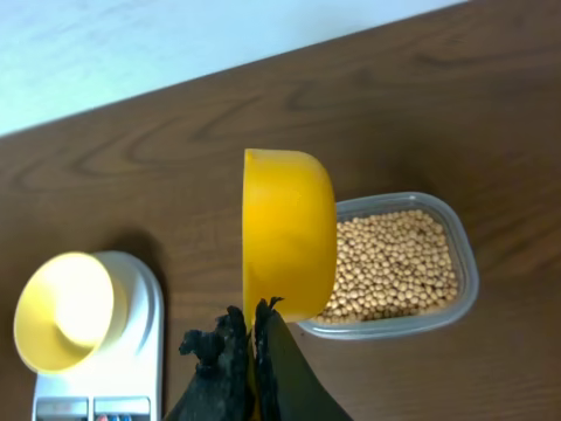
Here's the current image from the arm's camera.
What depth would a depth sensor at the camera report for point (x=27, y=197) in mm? 537
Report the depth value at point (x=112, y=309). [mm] 351
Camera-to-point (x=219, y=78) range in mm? 548
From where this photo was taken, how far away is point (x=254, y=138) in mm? 496
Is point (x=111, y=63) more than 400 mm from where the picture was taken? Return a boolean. true
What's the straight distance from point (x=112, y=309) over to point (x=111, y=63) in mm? 347
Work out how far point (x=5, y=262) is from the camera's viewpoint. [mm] 498
